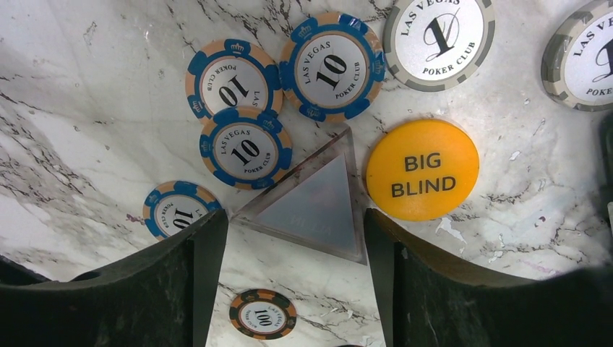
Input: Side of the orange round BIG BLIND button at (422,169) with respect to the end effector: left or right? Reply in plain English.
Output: Relative to the end effector, the orange round BIG BLIND button at (422,169) falls on the right.
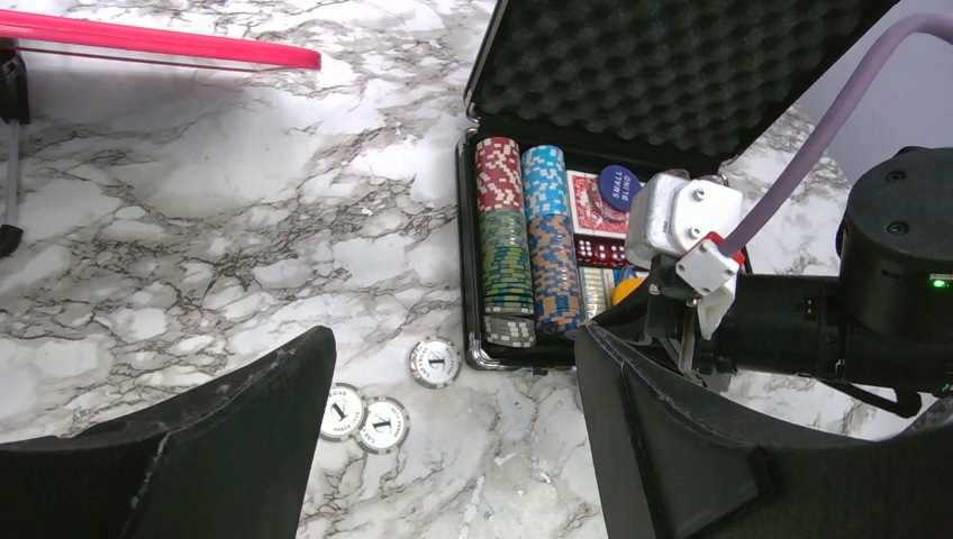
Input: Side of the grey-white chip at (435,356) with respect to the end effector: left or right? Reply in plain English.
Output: Relative to the end effector, the grey-white chip at (435,356) falls on the left.
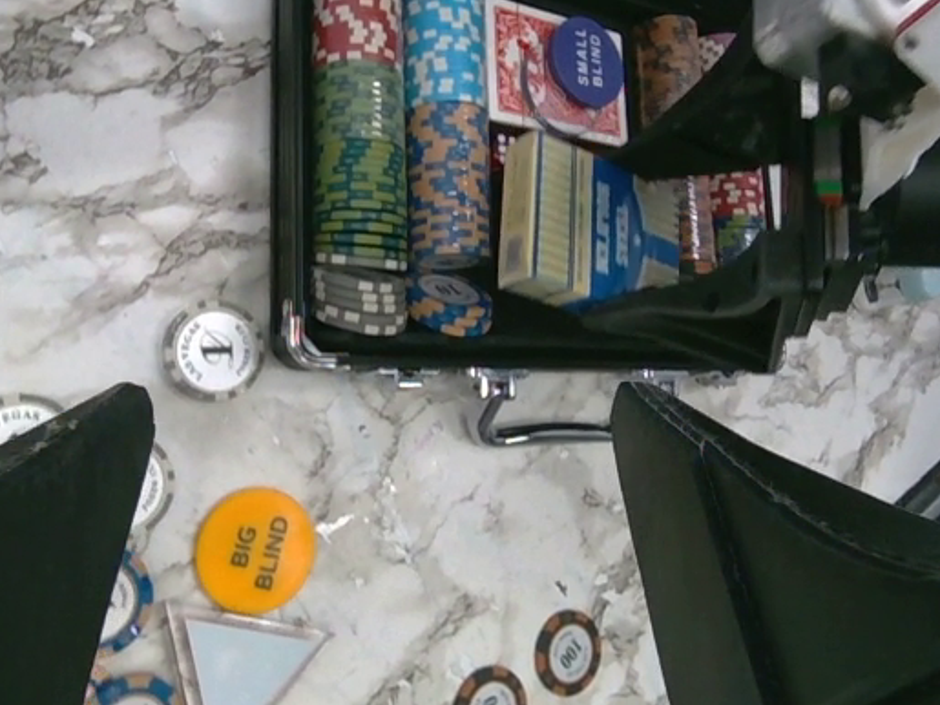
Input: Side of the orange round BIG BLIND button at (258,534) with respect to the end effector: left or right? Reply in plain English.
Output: Relative to the end effector, the orange round BIG BLIND button at (258,534) falls on the left.
